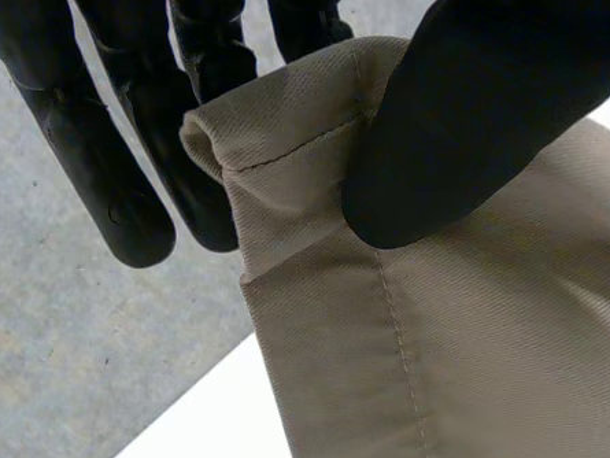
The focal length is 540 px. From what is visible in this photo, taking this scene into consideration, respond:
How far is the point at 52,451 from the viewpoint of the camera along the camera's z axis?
0.62m

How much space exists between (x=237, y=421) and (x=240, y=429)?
0.01 meters

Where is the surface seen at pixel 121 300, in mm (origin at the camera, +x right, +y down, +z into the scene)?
(-229, 90, 658)

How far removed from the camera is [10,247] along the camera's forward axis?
0.60 metres

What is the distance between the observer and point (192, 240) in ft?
2.29

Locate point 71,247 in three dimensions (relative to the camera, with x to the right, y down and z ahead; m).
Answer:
(-0.280, 0.022, 0.634)

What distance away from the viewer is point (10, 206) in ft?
1.98

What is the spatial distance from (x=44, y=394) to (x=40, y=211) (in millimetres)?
218

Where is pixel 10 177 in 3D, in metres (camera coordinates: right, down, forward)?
(-0.338, -0.059, 0.605)

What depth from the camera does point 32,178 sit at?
61.5 cm

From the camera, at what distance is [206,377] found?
2.279ft

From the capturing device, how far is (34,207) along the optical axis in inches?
24.25

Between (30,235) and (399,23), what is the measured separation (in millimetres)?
597

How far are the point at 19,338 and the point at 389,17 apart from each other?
26.41 inches

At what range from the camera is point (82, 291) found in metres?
0.64

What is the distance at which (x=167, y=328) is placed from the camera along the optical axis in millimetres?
683
